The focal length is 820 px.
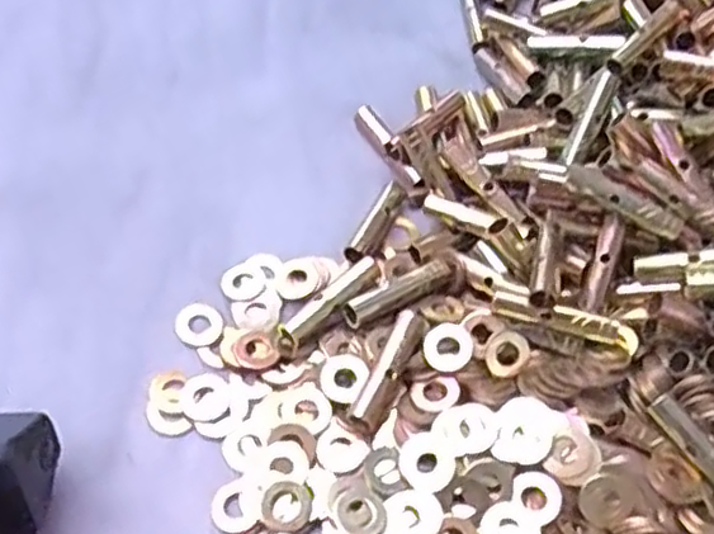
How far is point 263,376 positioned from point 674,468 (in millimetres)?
138

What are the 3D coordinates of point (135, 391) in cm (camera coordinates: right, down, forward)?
(-7.4, 4.2, 27.6)

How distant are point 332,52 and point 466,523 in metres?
0.221

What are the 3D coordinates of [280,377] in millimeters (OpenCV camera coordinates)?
(-26, 38, 286)

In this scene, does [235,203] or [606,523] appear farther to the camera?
[235,203]

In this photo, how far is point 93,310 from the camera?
11.28 inches

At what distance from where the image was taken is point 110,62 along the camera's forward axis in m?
0.339

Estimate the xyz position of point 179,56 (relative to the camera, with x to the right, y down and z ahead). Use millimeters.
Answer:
(-76, -90, 350)

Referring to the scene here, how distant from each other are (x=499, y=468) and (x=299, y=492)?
0.210 ft

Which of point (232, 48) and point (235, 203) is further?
point (232, 48)

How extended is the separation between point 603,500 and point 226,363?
0.132m

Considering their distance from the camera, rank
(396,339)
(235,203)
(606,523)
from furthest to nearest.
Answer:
(235,203) > (396,339) > (606,523)

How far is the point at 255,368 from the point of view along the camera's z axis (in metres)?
0.288

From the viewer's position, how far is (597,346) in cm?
28.5

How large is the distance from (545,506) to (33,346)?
0.174 metres

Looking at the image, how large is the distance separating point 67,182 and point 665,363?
224mm

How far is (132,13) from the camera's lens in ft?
1.166

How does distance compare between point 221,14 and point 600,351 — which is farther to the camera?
point 221,14

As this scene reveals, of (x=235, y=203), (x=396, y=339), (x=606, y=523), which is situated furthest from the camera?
(x=235, y=203)

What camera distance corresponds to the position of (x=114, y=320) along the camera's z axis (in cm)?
28.7

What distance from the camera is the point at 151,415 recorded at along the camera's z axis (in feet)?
0.895

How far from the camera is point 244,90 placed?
35.0 centimetres

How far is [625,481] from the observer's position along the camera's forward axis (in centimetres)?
26.0
